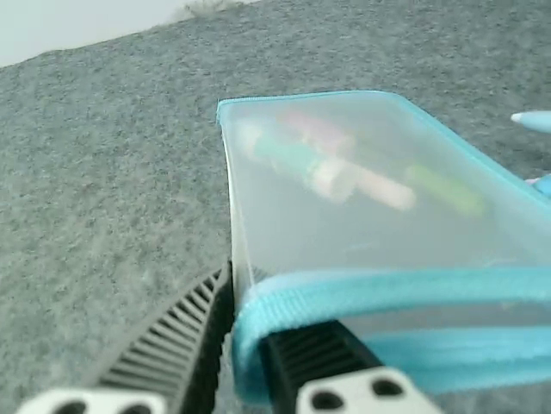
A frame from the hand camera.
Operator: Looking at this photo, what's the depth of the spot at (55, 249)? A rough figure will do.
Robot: 22 cm
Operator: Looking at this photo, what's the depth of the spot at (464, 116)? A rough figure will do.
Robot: 27 cm
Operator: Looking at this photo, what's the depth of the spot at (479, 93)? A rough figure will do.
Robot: 28 cm
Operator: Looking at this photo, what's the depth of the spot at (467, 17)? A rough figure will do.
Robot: 33 cm
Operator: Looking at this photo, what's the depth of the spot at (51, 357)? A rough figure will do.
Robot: 19 cm
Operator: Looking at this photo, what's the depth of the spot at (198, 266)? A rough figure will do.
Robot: 21 cm
